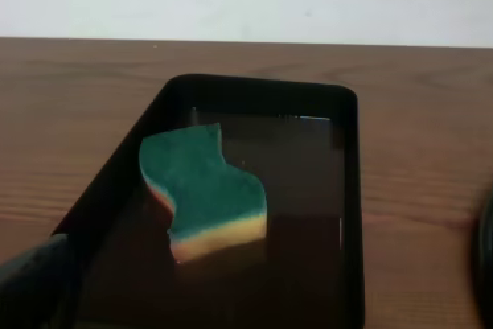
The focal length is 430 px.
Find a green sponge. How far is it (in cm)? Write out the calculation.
Position in the image: (210, 193)
Opposite edges: (162, 200), (251, 174)
Apparent size = sqrt((251 - 162)^2 + (200 - 174)^2) = 93 px
Real size ≈ 6.6 cm
Depth = focal length * real size / apparent size = 430 * 6.6 / 93 = 30.5 cm
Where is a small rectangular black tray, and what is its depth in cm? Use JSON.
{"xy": [290, 300], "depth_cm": 26.5}
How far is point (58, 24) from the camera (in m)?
0.60
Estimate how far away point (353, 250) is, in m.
0.28
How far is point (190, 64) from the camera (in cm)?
54.8
